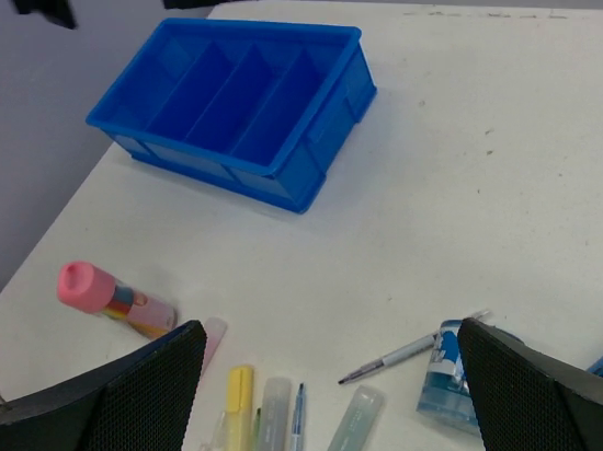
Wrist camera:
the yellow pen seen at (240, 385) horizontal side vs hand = Left
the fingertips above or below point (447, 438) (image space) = Above
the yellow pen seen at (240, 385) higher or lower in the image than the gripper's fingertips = Lower
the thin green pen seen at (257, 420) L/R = Left
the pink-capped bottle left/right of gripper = Left
